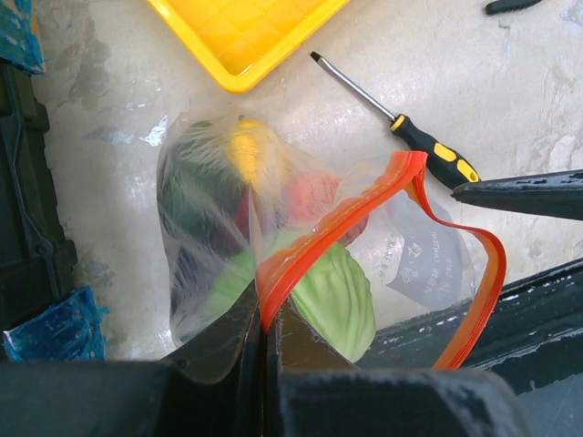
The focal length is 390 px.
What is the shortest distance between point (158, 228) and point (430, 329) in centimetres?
29.2

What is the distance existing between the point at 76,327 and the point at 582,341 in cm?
49.8

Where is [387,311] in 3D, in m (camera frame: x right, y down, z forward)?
(0.098, 0.096, 0.402)

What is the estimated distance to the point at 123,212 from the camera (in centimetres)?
35.6

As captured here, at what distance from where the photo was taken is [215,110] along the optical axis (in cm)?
35.5

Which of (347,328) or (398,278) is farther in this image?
(398,278)

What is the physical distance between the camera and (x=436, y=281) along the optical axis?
0.405 m

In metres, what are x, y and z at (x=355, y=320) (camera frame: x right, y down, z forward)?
(0.035, 0.056, 0.215)

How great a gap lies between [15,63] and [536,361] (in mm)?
537

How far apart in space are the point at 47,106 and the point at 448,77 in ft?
1.205

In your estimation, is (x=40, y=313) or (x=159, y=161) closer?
(x=40, y=313)

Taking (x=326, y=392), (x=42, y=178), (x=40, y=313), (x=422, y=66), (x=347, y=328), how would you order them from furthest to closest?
1. (x=422, y=66)
2. (x=42, y=178)
3. (x=40, y=313)
4. (x=347, y=328)
5. (x=326, y=392)

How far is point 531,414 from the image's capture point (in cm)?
43.0

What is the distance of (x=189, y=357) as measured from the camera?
0.246 ft

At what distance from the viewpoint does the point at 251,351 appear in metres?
0.082

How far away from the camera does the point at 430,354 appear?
41.1 cm

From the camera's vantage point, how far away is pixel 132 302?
0.367 m
